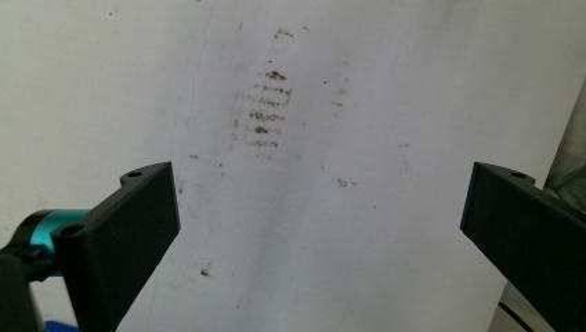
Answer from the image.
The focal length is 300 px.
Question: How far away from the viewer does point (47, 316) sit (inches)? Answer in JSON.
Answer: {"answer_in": 10.7}

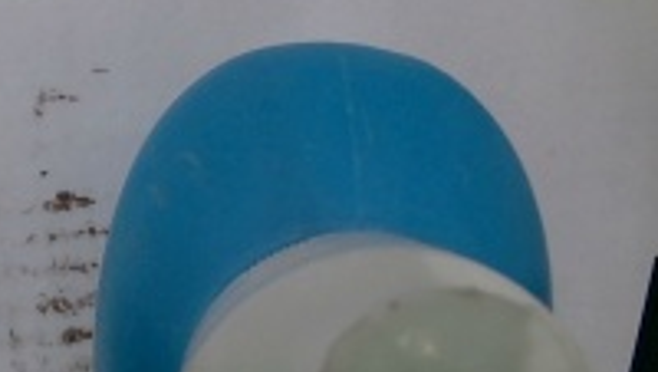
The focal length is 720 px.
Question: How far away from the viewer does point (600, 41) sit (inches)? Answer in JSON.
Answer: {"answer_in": 10.0}

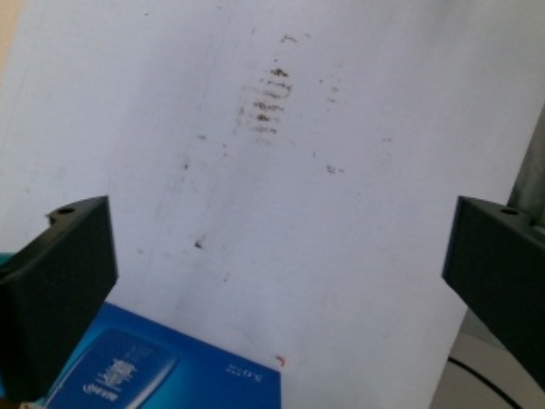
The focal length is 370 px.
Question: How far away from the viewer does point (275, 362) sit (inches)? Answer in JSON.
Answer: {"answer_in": 14.0}

